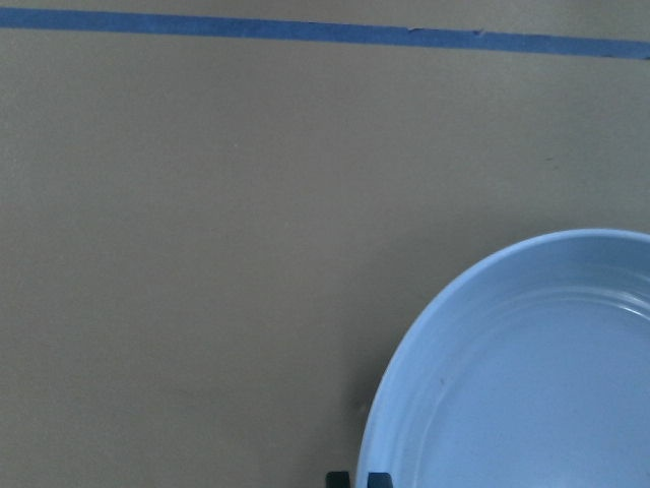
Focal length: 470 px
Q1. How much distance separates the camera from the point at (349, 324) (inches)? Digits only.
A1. 7.3

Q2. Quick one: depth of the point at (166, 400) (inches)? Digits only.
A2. 6.8

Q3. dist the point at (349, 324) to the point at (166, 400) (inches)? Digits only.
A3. 2.9

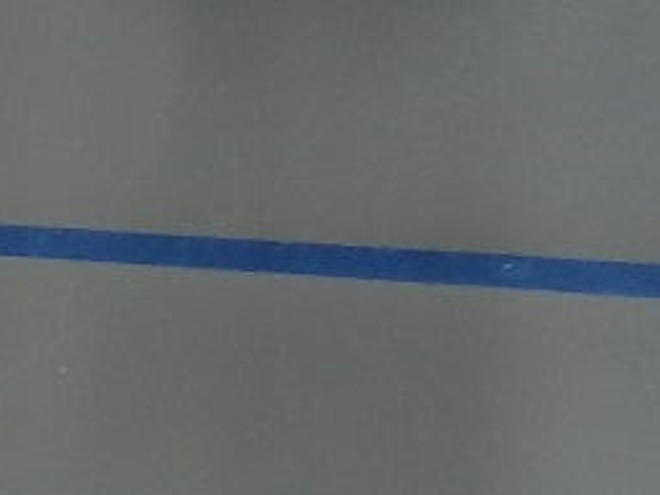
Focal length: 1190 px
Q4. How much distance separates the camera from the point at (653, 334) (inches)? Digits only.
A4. 13.3

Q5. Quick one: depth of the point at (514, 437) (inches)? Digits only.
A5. 13.5

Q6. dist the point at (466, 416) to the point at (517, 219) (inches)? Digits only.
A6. 2.3

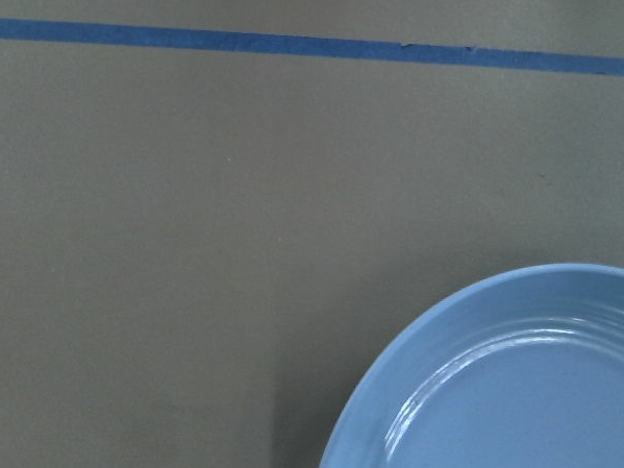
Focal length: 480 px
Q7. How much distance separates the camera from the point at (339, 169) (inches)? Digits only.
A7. 8.1

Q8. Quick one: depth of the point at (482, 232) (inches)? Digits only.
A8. 8.1

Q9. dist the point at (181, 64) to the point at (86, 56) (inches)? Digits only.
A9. 1.5

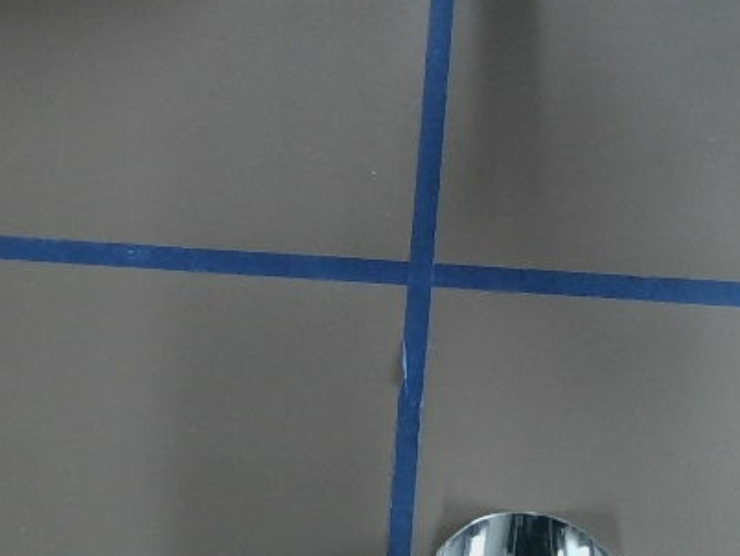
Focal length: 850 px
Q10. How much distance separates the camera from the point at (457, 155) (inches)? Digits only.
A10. 13.9

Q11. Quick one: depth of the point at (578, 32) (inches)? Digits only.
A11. 13.9

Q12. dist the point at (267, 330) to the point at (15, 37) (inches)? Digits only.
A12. 6.7

